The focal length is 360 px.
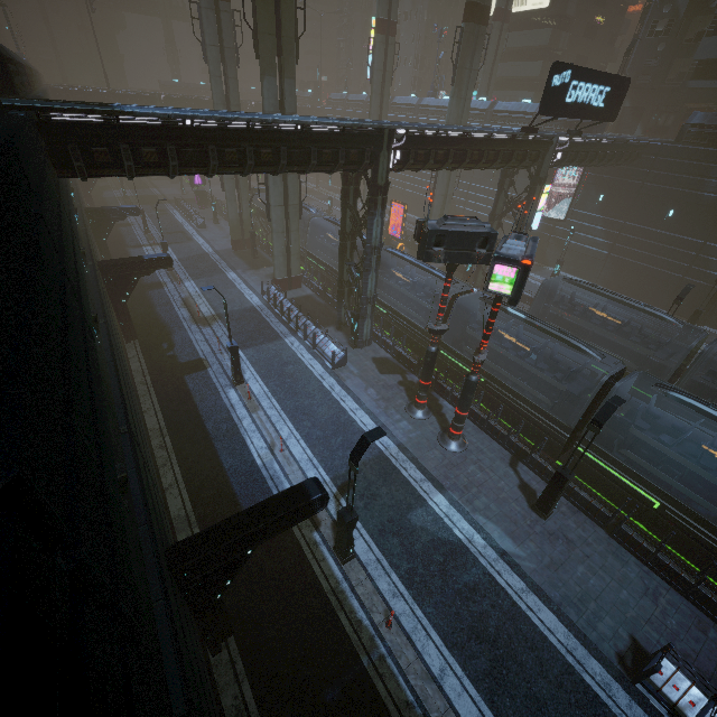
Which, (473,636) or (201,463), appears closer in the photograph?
(473,636)

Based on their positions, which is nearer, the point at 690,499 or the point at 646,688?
the point at 646,688

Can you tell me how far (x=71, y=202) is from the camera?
571 inches

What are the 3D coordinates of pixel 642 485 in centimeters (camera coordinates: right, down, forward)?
(1078, 483, 1361)

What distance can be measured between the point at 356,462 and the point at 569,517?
10312 millimetres

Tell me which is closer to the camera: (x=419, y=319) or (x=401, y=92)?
(x=419, y=319)

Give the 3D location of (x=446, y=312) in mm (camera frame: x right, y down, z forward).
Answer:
(4895, -2588, 19953)

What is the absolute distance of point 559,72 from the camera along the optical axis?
54.6 feet

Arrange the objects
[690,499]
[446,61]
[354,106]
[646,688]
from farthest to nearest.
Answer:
[446,61] > [354,106] > [690,499] > [646,688]

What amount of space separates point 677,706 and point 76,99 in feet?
244

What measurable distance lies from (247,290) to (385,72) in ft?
85.1

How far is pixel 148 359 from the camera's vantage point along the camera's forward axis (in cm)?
2058

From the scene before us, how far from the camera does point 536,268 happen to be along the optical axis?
37.8 metres

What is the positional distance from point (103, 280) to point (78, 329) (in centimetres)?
1680

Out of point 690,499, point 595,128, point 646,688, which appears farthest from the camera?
point 595,128

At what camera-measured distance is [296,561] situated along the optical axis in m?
12.1

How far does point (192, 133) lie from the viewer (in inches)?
468

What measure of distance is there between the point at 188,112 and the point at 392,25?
31791mm

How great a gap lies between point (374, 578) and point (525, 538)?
5.93m

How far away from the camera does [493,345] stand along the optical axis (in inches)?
703

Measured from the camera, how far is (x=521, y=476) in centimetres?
1566

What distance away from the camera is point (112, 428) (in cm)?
750

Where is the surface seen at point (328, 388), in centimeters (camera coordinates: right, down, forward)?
(-162, 162, 1959)
